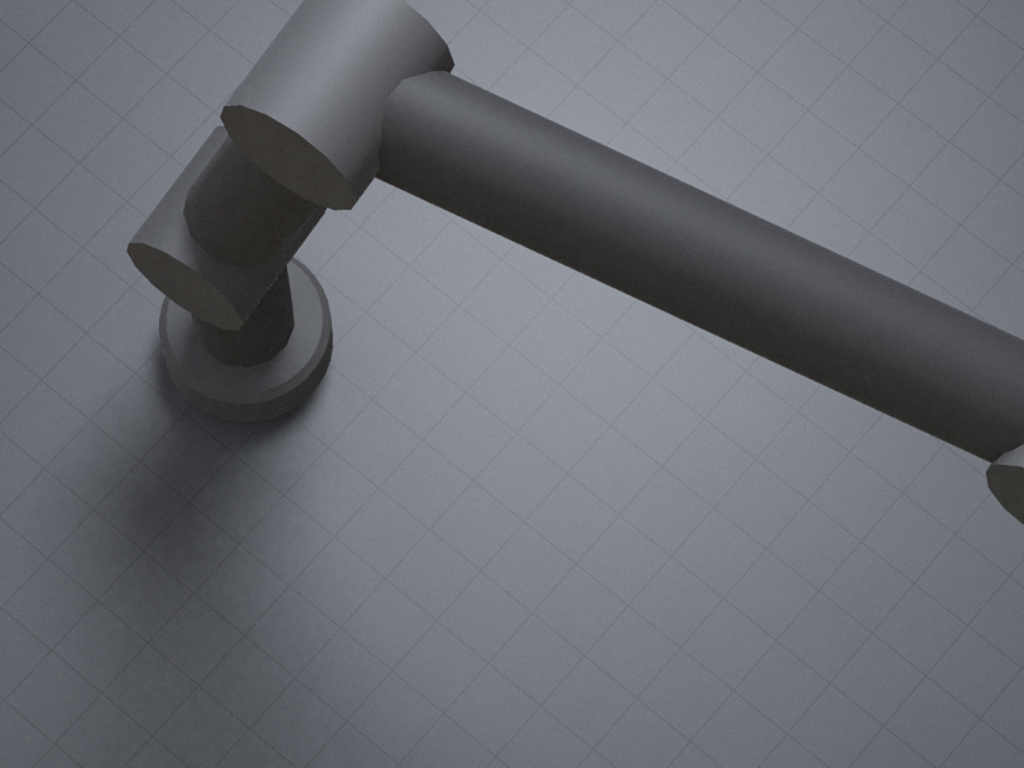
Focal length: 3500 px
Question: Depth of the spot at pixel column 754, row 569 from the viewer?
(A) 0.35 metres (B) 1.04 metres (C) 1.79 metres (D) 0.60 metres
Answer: (C) 1.79 metres

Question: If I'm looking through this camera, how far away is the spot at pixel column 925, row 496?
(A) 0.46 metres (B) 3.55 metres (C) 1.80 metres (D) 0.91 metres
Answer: (C) 1.80 metres

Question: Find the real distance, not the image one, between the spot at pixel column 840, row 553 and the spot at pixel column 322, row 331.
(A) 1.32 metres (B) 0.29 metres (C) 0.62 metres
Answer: (B) 0.29 metres

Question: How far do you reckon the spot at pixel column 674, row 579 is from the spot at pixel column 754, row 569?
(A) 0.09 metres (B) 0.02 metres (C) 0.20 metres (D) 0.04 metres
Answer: (D) 0.04 metres

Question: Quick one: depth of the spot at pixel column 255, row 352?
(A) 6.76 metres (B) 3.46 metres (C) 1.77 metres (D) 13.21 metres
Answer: (C) 1.77 metres

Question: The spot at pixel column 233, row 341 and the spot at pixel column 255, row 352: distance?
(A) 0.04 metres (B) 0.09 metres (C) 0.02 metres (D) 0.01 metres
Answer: (C) 0.02 metres

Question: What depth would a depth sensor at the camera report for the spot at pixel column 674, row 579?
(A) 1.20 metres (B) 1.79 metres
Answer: (B) 1.79 metres

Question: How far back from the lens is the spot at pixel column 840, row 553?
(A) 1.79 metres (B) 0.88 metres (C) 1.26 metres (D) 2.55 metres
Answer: (A) 1.79 metres

